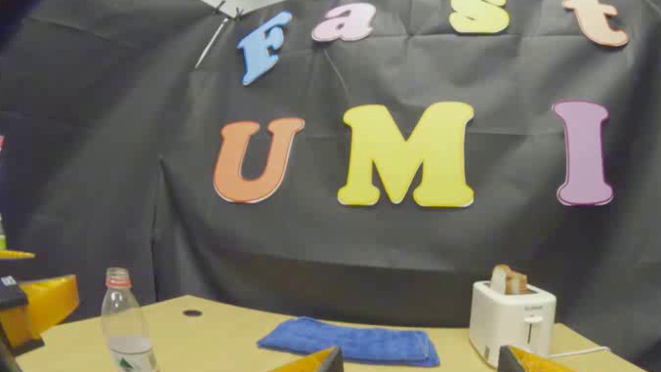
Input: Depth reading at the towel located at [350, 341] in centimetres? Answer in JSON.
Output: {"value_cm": 61.4}
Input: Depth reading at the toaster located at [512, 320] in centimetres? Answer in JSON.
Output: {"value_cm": 42.5}
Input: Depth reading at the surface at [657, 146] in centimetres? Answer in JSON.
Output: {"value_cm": 47.2}
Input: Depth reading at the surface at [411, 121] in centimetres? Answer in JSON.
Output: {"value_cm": 82.4}
